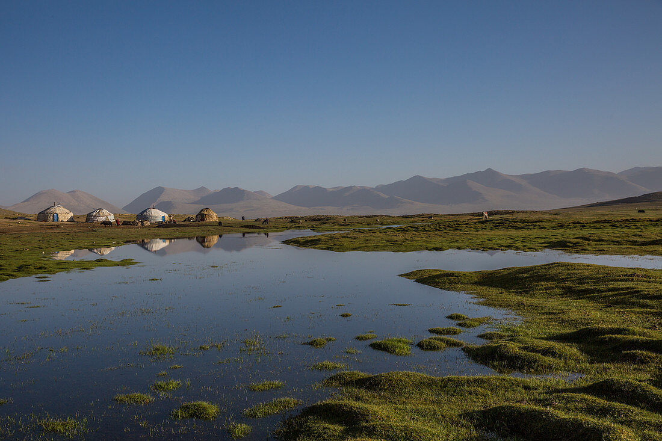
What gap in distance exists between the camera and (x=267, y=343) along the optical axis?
20203mm

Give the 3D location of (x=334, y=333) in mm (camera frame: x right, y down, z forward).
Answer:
(222, 6429, 21750)

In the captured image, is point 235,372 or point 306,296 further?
point 306,296

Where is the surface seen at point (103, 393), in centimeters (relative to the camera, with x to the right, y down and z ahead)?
(-881, 670, 1485)

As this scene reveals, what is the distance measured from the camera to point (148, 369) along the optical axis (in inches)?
671

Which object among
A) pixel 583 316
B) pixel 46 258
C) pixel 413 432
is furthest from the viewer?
pixel 46 258

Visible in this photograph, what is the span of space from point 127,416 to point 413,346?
12.7 metres

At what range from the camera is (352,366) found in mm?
16953

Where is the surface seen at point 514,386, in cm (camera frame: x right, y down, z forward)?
(665, 602, 1388)

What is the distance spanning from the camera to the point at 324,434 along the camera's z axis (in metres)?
11.3

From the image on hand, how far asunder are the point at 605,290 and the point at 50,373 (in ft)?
107

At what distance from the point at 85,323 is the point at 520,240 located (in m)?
71.6

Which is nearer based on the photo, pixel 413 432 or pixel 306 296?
pixel 413 432

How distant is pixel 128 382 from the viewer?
15773 millimetres

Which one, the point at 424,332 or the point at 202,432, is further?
the point at 424,332

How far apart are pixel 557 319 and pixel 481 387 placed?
1068 centimetres

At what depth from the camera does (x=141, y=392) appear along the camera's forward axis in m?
14.8

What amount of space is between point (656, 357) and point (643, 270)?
22.1 metres

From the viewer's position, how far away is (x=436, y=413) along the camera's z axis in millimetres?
12125

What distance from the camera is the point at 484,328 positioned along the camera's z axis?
71.3 ft

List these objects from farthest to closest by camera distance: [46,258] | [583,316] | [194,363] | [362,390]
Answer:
1. [46,258]
2. [583,316]
3. [194,363]
4. [362,390]

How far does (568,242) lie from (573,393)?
197 ft

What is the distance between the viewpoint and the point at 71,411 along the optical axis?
44.2ft
